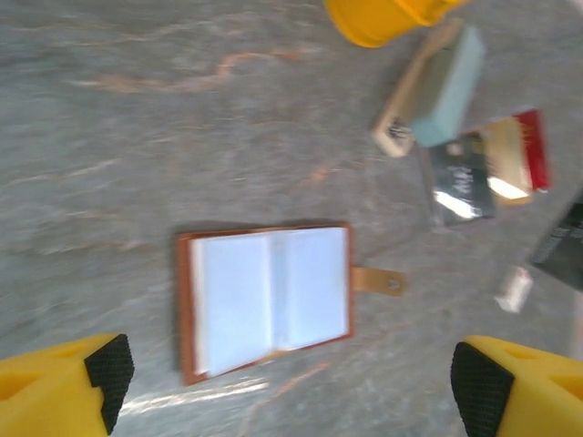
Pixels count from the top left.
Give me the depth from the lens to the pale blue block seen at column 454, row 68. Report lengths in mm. about 309 mm
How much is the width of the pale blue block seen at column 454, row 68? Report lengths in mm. about 46 mm
